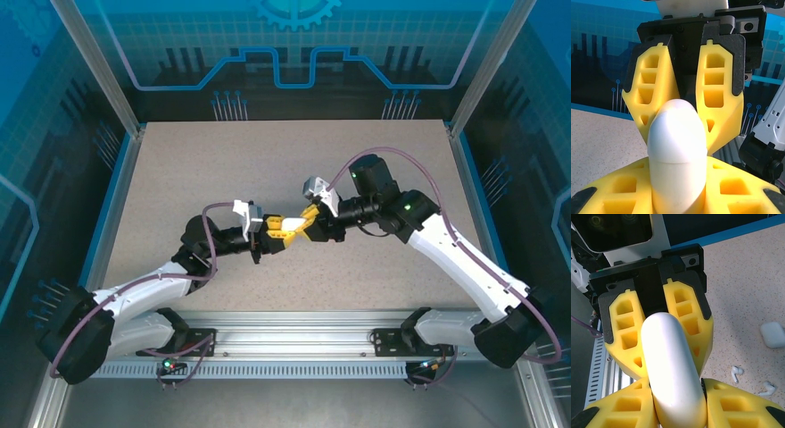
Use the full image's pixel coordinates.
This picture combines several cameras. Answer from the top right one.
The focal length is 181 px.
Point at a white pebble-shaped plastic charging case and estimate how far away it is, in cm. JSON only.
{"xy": [677, 149], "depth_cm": 5.6}
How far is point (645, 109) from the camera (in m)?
0.104
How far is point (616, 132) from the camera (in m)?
0.621
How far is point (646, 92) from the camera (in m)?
0.112
